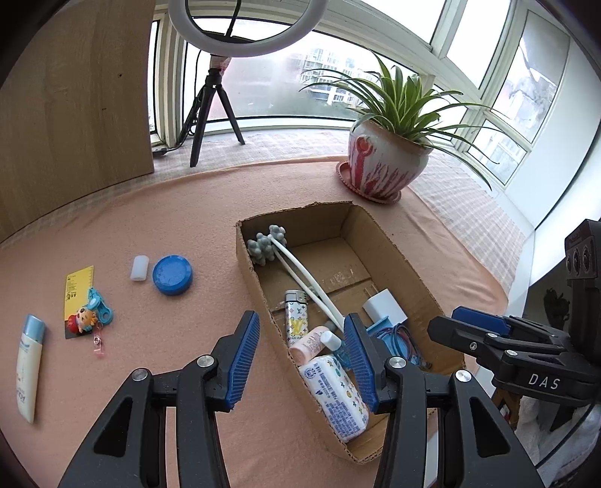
Give me the depth of the patterned lighter. Report lengths in millimetres. Tell me briefly.
Answer:
229 millimeters, roughly.
Locate the tripod and estimate the distance from the camera (millimetres).
Answer:
[203, 118], 339 millimeters
At which pixel can you see a blue lid, and how far away, in millimetres?
Answer:
[173, 275], 230 millimeters
Is there a pink bottle in view? True or false?
Answer:
True.
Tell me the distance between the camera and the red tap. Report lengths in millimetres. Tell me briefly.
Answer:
I don't see any red tap in this image.
Estimate how far from the lens the spot at pixel [213, 202] is. Report lengths in millimetres. Tell me briefly.
Answer:
331 millimeters.
